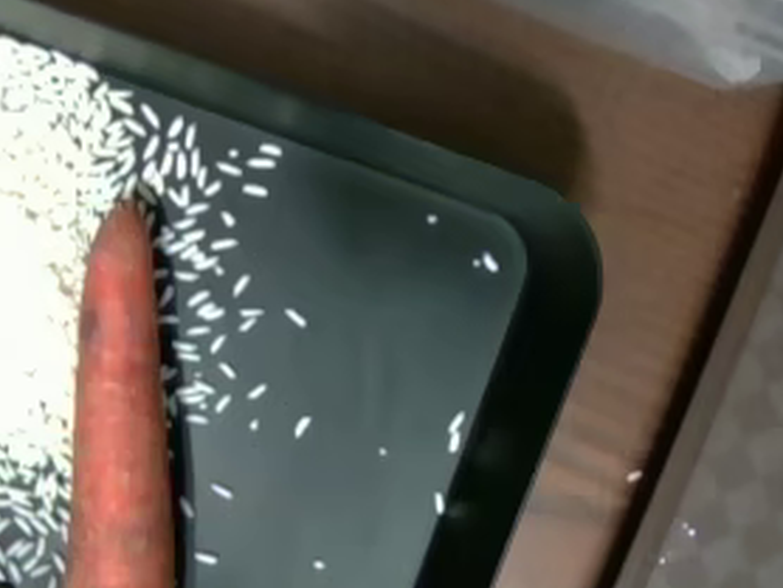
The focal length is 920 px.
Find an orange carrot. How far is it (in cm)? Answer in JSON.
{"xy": [122, 533], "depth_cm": 22.8}
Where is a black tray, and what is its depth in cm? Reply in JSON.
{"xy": [435, 344], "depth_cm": 25.5}
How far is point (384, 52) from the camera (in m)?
0.246
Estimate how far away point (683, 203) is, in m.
0.260
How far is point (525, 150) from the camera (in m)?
0.253
